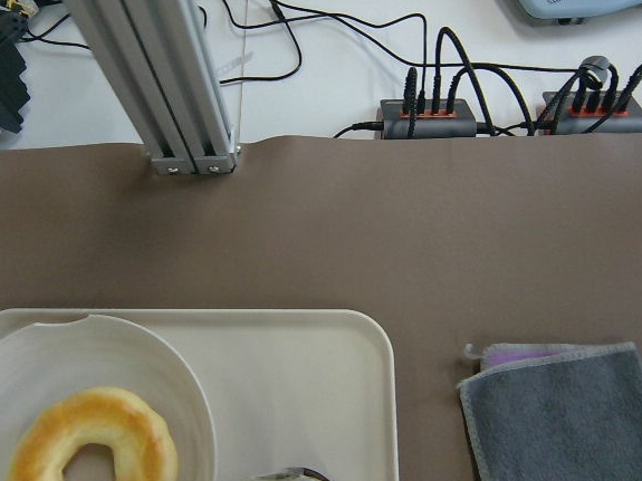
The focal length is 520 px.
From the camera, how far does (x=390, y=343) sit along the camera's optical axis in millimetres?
370

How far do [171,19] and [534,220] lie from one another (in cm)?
29.7

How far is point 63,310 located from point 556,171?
1.298ft

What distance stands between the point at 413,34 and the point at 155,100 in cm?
38.0

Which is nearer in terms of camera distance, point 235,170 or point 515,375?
point 515,375

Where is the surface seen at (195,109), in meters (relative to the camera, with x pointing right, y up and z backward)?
(-0.086, 0.090, -0.354)

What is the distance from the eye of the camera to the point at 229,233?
0.404 m

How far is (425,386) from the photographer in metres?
0.359

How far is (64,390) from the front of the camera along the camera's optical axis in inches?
14.00

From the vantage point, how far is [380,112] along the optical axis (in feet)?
1.861

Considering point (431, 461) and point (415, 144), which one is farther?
point (415, 144)

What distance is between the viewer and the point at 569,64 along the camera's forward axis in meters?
0.586

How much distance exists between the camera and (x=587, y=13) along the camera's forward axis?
0.582 m

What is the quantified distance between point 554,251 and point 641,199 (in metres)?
0.087

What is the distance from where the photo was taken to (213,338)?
37.0cm

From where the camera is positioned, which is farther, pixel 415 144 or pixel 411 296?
pixel 415 144

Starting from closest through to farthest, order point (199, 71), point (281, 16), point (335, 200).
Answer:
point (199, 71)
point (335, 200)
point (281, 16)

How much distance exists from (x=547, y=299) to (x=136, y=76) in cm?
32.2

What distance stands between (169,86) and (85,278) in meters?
0.164

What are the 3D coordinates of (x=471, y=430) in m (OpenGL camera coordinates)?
(0.099, -0.125, -0.343)

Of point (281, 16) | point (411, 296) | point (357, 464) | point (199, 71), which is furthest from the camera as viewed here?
point (281, 16)

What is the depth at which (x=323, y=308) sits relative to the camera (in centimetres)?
38.0

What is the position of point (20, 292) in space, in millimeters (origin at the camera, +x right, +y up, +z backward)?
(-228, -40, -388)
